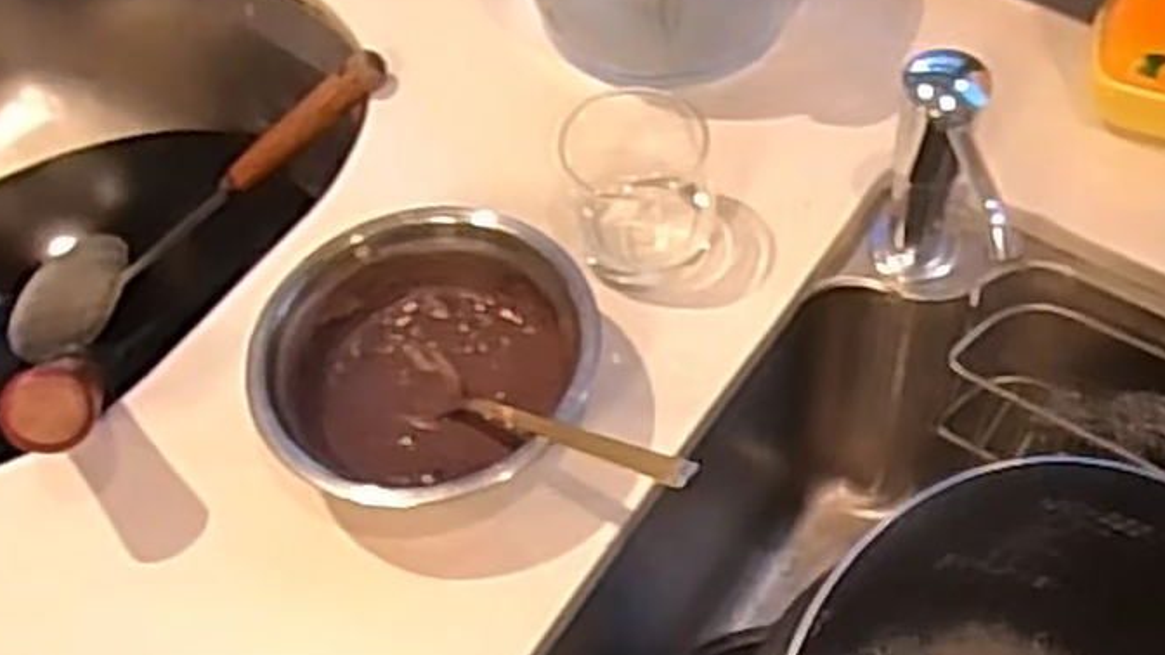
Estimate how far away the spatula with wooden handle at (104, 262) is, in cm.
83.5
